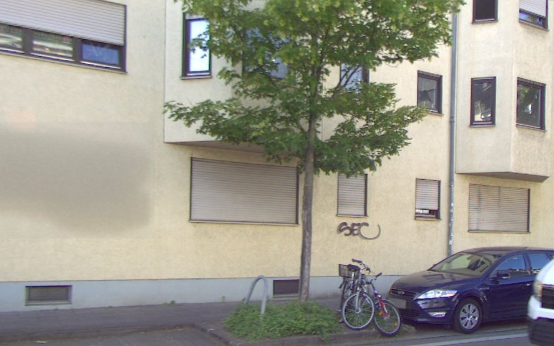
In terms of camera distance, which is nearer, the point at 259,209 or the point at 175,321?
the point at 175,321

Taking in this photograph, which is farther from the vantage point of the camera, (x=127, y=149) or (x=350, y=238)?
(x=350, y=238)

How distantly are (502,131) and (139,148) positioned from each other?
9356 mm

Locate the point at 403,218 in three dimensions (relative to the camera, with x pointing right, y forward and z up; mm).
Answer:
(3287, 14060, -1112)

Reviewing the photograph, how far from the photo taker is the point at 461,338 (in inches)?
339

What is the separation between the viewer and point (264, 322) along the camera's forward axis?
835 cm

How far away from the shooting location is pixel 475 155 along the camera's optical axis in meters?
14.7

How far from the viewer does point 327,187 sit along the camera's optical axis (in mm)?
13093

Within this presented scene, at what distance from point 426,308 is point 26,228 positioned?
7.28 metres

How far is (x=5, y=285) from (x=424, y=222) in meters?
9.78

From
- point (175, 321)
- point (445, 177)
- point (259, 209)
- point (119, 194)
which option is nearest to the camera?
point (175, 321)

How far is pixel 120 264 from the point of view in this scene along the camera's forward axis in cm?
1083

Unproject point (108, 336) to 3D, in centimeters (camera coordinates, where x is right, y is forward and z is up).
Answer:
(-268, 875, -250)

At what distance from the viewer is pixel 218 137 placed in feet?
35.8

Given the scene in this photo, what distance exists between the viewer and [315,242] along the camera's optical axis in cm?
1280

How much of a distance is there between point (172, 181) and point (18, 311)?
3.63m

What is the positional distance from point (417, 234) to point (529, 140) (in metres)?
4.09

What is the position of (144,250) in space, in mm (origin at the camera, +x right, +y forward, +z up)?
(-2610, 11060, -1488)

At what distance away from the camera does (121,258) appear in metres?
10.9

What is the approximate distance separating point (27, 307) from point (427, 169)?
32.4 ft

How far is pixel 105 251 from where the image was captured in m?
10.7

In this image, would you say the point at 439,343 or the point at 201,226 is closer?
the point at 439,343

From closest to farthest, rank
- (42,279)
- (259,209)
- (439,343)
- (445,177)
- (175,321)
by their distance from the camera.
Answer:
1. (439,343)
2. (175,321)
3. (42,279)
4. (259,209)
5. (445,177)
